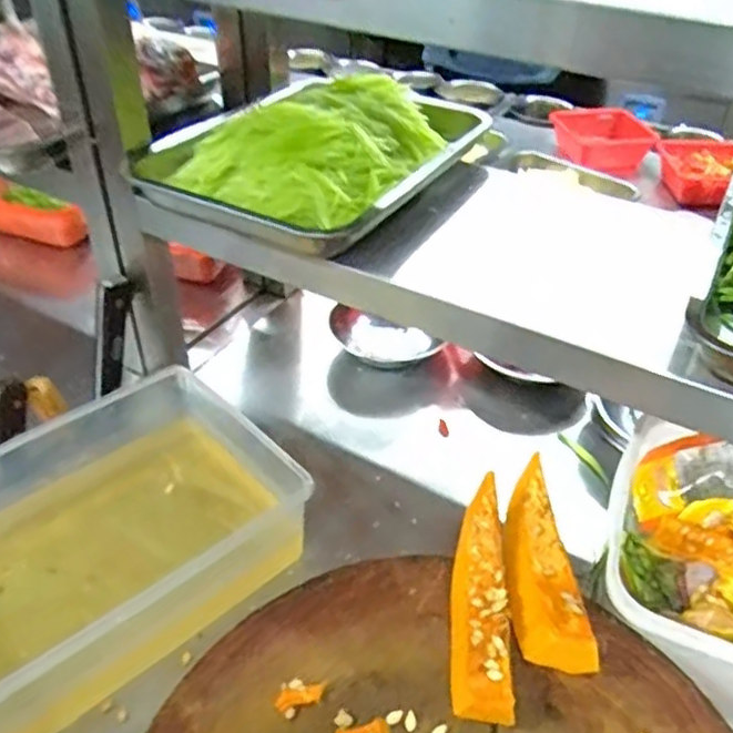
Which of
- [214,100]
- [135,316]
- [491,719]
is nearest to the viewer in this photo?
[491,719]

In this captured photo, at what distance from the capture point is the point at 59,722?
22.22 inches

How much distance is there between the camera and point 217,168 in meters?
0.704

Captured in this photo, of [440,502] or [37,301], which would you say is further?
[37,301]

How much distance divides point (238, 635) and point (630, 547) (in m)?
0.392

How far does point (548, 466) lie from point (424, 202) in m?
0.340

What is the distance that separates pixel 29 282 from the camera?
1.072 m

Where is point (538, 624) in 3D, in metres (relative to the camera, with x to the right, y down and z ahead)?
(0.121, 0.182, 0.512)

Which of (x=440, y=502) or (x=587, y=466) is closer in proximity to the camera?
(x=440, y=502)

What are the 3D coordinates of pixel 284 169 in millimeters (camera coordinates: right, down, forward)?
(-76, -183, 669)

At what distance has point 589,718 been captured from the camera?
493mm

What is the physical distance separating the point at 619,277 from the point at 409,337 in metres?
0.292

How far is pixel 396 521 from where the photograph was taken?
0.753 meters

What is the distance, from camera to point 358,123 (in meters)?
0.710

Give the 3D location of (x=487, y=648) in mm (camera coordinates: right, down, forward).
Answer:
(82, 192, 496)

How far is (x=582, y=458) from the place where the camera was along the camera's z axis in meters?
0.863

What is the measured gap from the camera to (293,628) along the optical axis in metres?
0.543

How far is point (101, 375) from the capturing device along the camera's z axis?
86.0 cm

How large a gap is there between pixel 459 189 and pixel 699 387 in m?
0.357

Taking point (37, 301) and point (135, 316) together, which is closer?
point (135, 316)

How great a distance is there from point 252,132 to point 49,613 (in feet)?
1.586

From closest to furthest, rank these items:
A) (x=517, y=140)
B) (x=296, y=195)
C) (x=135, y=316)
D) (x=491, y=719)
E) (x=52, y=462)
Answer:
(x=491, y=719)
(x=296, y=195)
(x=52, y=462)
(x=135, y=316)
(x=517, y=140)

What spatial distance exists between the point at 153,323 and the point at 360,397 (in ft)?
0.933
